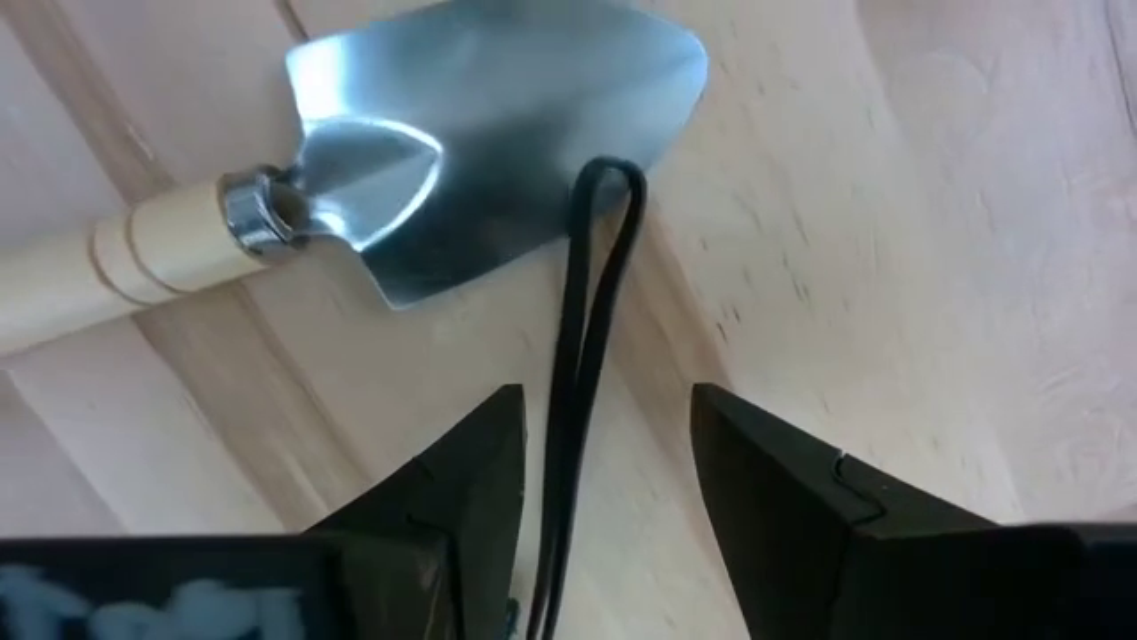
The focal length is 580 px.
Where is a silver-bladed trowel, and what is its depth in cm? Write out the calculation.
Location: (464, 98)
Opposite edges: (304, 46), (378, 289)
Size in pixels = √((378 − 304)² + (289 − 46)²) = 254 px
Real size ≈ 4.3 cm
Distance = focal length × real size ÷ size in pixels = 580 × 4.3 ÷ 254 = 9.8 cm
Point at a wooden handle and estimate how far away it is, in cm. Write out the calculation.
Location: (160, 251)
Opposite edges: (102, 221), (133, 312)
Size in pixels = √((133 − 102)² + (312 − 221)²) = 96 px
Real size ≈ 1.6 cm
Distance = focal length × real size ÷ size in pixels = 580 × 1.6 ÷ 96 = 9.7 cm
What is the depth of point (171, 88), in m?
0.100
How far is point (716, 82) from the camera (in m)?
0.098
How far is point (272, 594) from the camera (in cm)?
3.4
